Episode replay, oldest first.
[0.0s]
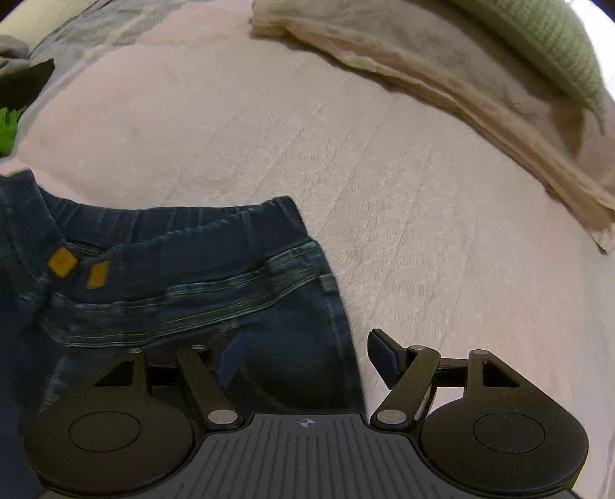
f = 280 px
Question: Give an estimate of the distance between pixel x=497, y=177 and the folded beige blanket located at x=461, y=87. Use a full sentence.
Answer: distance from pixel x=497, y=177 to the folded beige blanket located at x=461, y=87 is roughly 12.4 centimeters

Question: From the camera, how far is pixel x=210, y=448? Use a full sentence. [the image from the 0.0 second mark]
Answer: Pixel x=210, y=448 has a depth from the camera of 4.6 centimeters.

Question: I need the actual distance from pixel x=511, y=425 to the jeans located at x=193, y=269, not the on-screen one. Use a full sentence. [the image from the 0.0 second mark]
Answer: A straight line from pixel x=511, y=425 to the jeans located at x=193, y=269 would be 22.3 centimeters long.

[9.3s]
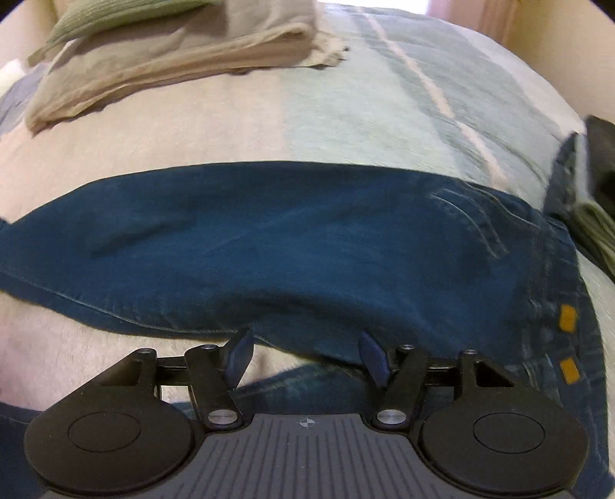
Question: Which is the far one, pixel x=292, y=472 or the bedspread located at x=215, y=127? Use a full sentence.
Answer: Out of pixel x=292, y=472 and the bedspread located at x=215, y=127, the one further from the camera is the bedspread located at x=215, y=127.

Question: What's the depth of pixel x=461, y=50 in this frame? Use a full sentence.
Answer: The distance between the camera and pixel x=461, y=50 comes out to 51.3 centimeters.

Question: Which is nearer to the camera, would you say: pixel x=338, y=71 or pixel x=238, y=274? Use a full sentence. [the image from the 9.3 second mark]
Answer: Weighing pixel x=338, y=71 against pixel x=238, y=274 for camera distance, the nearer is pixel x=238, y=274.

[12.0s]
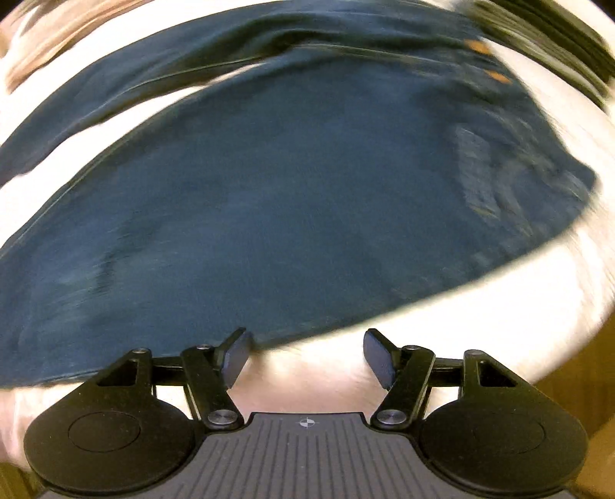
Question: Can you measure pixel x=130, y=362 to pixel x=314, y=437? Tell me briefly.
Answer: Straight-line distance, pixel x=130, y=362 to pixel x=314, y=437: 6.5 centimeters.

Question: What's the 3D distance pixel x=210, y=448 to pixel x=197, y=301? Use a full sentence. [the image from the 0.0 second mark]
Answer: The direct distance between pixel x=210, y=448 and pixel x=197, y=301 works out to 18.0 centimeters.

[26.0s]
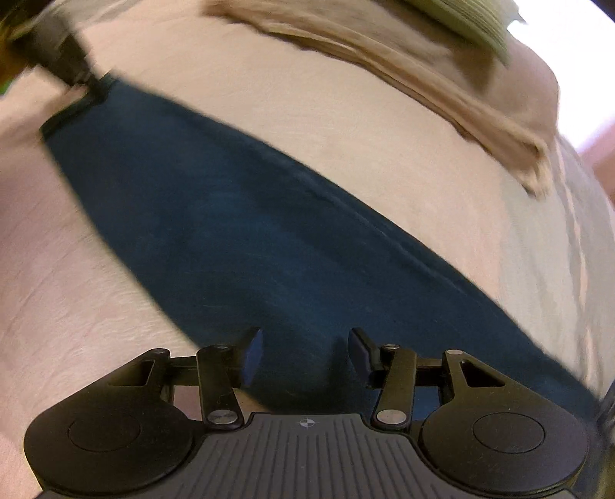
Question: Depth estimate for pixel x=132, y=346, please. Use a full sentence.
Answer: The depth at pixel x=132, y=346 is 16.8 centimeters.

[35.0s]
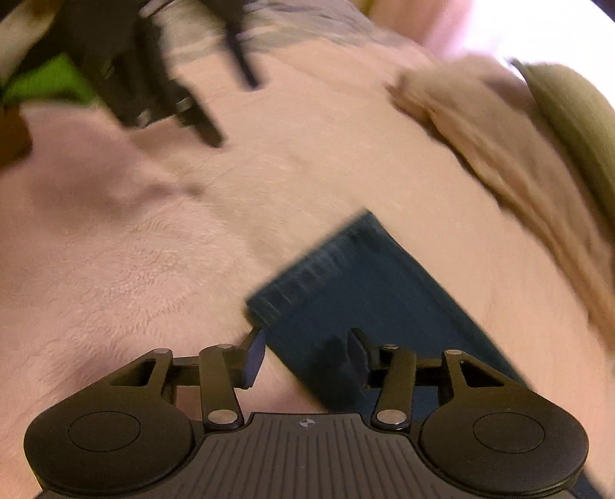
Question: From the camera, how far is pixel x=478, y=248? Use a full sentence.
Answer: From where the picture was taken, pixel x=478, y=248 is about 27.6 centimeters away.

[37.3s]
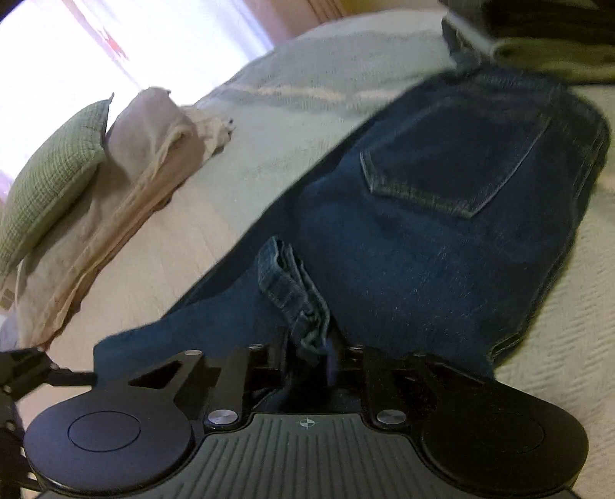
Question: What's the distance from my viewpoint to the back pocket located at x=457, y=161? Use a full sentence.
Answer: The depth of the back pocket located at x=457, y=161 is 18.5 centimeters.

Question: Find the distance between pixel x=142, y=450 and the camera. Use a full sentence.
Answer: Pixel x=142, y=450 is at a depth of 4.3 centimeters.

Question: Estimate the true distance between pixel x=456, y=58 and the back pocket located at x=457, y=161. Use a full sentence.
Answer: From pixel x=456, y=58 to the back pocket located at x=457, y=161 it is 27.6 centimeters.

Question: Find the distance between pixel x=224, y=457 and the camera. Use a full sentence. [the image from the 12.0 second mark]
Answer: The depth at pixel x=224, y=457 is 4.2 centimeters.

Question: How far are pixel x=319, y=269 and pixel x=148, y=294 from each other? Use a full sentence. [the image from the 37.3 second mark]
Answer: The distance separating pixel x=319, y=269 and pixel x=148, y=294 is roughly 28.1 centimeters.

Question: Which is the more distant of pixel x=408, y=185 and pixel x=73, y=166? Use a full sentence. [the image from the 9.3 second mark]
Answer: Out of pixel x=408, y=185 and pixel x=73, y=166, the one further from the camera is pixel x=73, y=166.

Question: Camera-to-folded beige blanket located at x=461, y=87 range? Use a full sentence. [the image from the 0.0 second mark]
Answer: Relative to the camera, the folded beige blanket located at x=461, y=87 sits at a depth of 26.9 centimeters.

